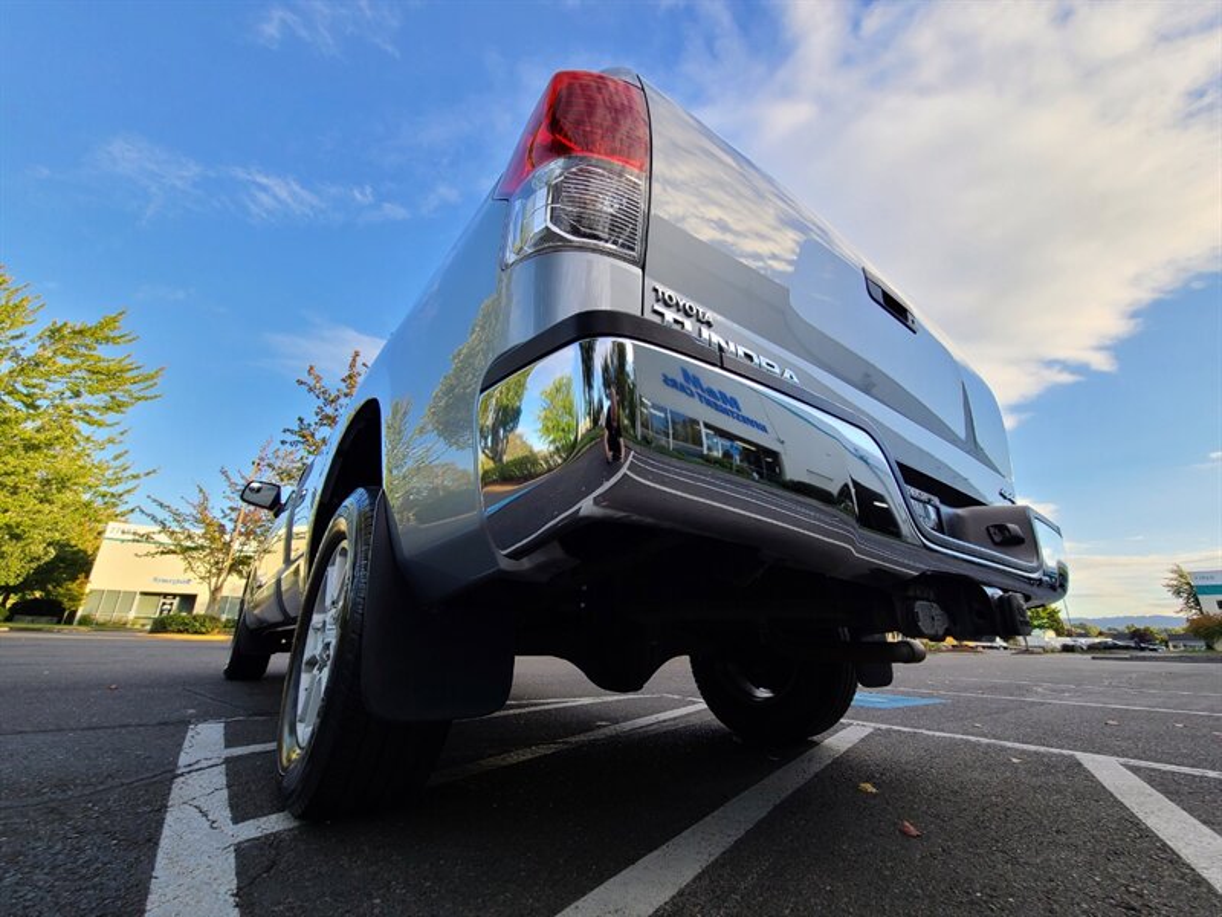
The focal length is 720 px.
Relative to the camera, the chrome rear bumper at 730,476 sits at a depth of 62 inches.
